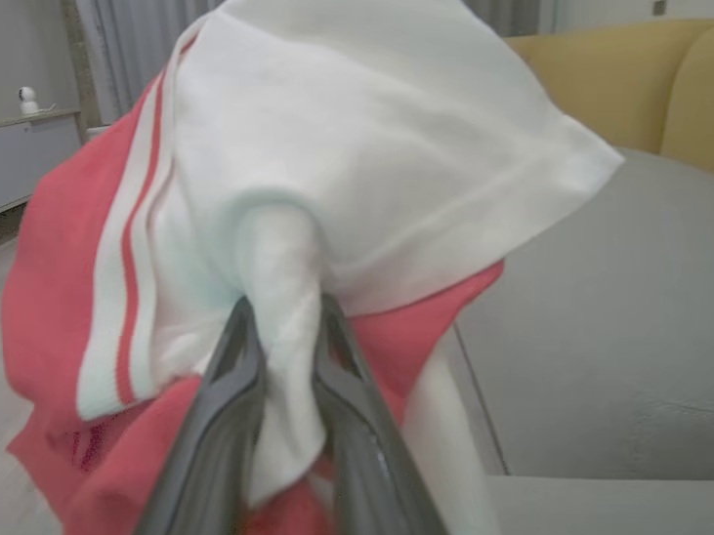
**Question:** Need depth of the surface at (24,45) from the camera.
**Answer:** Around 2.37 m.

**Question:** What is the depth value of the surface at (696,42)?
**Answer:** It's 1.32 m away.

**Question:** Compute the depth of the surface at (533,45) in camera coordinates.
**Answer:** Around 2.45 m.

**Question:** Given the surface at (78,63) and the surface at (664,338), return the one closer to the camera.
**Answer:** The surface at (664,338), by the look of it.

